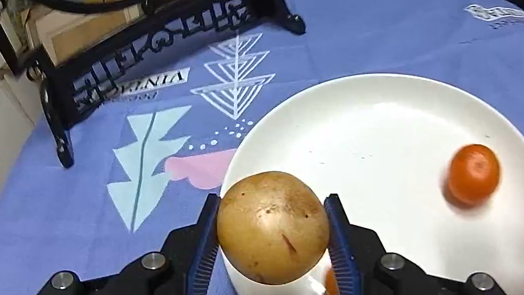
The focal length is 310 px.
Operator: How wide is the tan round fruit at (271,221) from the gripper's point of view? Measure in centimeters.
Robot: Somewhere near 3.7 cm.
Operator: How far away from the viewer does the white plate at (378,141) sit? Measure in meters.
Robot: 0.260 m.
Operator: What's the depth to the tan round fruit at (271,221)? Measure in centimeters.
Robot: That's 9.5 cm.
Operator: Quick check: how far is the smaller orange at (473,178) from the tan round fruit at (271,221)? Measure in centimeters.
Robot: Somewhere around 16.6 cm.
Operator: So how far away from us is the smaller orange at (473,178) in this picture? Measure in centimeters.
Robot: Around 18.2 cm.
